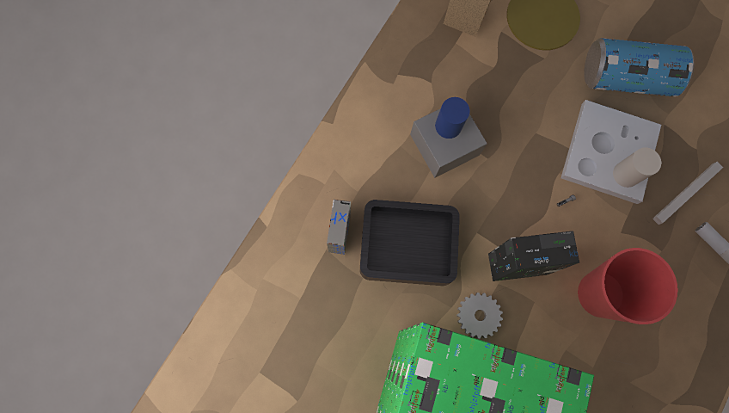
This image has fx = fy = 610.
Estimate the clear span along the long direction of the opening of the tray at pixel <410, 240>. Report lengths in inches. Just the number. 4
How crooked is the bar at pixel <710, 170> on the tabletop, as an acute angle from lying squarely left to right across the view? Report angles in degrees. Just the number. 40
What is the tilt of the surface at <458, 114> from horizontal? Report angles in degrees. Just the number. 0
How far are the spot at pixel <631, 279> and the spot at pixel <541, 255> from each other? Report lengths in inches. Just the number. 6
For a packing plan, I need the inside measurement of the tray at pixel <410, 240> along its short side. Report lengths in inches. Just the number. 3
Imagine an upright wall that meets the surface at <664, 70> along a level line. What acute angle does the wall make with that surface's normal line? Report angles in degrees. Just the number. 28
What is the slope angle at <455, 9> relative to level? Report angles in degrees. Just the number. 90
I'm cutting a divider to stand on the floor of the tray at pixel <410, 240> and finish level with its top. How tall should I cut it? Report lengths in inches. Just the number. 1
